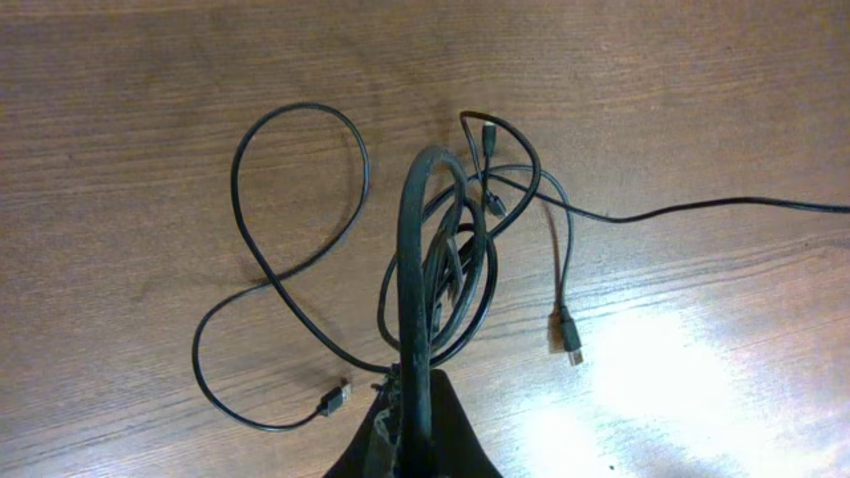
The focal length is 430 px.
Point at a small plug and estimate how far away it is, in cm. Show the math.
Position in the image: (338, 396)
Endpoints: (320, 411), (349, 386)
Size in pixels = √((349 - 320)² + (411 - 386)²) = 38 px
Physical size ≈ 2.7 cm
Distance = focal length · physical size / size in pixels = 430 · 2.7 / 38 = 30.6 cm
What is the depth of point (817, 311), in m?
0.442
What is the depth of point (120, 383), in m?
0.284
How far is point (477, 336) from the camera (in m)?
0.346
